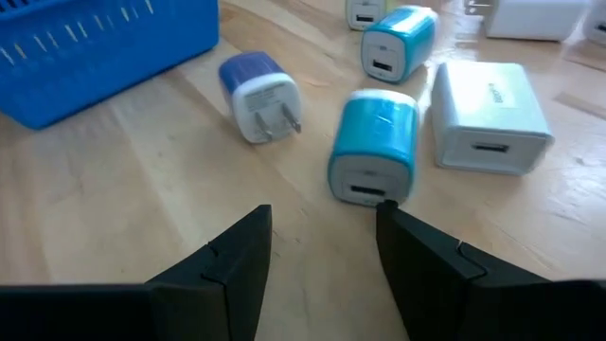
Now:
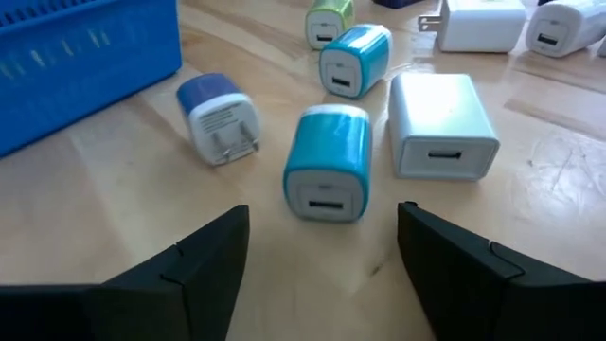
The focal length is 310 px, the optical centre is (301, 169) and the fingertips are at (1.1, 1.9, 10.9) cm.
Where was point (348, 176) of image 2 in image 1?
[395, 164]
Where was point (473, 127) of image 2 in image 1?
[525, 121]
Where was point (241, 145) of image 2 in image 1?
[283, 126]
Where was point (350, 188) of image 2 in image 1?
[395, 175]
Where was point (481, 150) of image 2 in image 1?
[531, 145]
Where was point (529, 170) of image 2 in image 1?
[579, 169]
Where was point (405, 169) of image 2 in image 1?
[448, 159]
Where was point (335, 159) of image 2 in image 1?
[382, 146]
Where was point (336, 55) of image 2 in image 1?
[380, 37]
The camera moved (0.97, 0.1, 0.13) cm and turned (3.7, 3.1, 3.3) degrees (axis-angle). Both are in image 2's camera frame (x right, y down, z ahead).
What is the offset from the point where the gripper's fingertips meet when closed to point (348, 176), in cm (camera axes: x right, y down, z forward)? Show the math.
Same point in image 1: (395, 164)
Lens distortion: small
Corrected for the turn = (395, 164) rotated by (-3.7, -3.1, -3.3) degrees = (377, 179)
Parallax in x = 377 - 348 = 29 px
Pixels from centre = 377 - 301 = 76 px
Depth = (focal length * move right - pixels from centre * move ahead) / parallax = (310 * 0.97 - 76 * 0.13) / 29 = (300.7 - 9.88) / 29 = 290.82 / 29 = 10.0 cm
Right of the camera = (x - centre x) * depth / focal length = (348 - 301) * 10.0 / 310 = 1.5 cm
Down from the camera = (y - centre y) * depth / focal length = (176 - 169) * 10.0 / 310 = 0.2 cm
Offset = (right, down, depth) - fingertips = (1.5, 0.2, 10.0) - (1.1, 1.9, 10.9) = (0.4, -1.7, -0.9) cm
If I closed now, would that point be between the fingertips? no
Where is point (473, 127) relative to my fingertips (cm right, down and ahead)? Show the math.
Same point in image 1: (525, 121)
Lens distortion: small
Corrected for the turn = (525, 121) rotated by (-3.7, -3.1, -3.3) degrees = (496, 131)
Parallax in x = 496 - 473 = 23 px
Pixels from centre = 496 - 301 = 195 px
Depth = (focal length * move right - pixels from centre * move ahead) / parallax = (310 * 0.97 - 195 * 0.13) / 23 = (300.7 - 25.35) / 23 = 275.35 / 23 = 12.0 cm
Right of the camera = (x - centre x) * depth / focal length = (473 - 301) * 12.0 / 310 = 6.7 cm
Down from the camera = (y - centre y) * depth / focal length = (127 - 169) * 12.0 / 310 = -1.6 cm
Offset = (right, down, depth) - fingertips = (6.7, -1.6, 12.0) - (1.1, 1.9, 10.9) = (5.6, -3.5, 1.1) cm
If I closed now, would that point be between the fingertips? no
